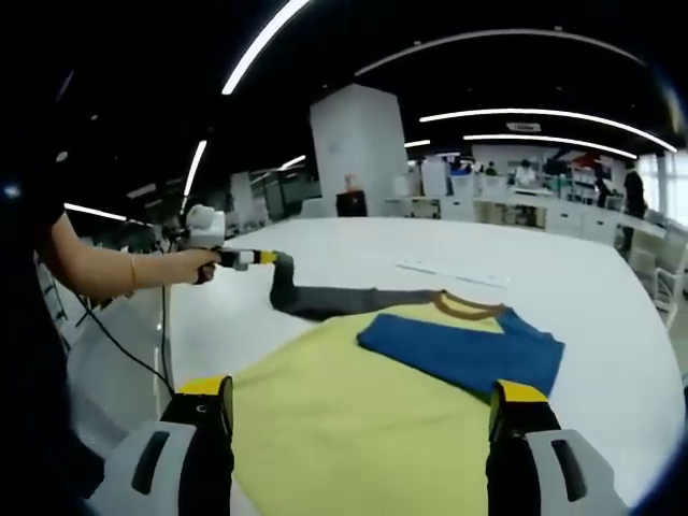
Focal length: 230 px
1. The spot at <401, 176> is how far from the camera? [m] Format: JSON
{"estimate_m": 2.538}
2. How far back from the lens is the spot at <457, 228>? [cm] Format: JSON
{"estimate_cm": 88.0}
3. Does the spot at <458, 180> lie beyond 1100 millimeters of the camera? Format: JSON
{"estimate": true}
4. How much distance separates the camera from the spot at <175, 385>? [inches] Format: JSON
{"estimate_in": 10.0}
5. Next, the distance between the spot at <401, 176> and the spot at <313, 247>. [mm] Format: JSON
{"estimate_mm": 2100}
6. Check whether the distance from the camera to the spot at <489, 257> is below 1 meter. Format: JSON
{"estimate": true}
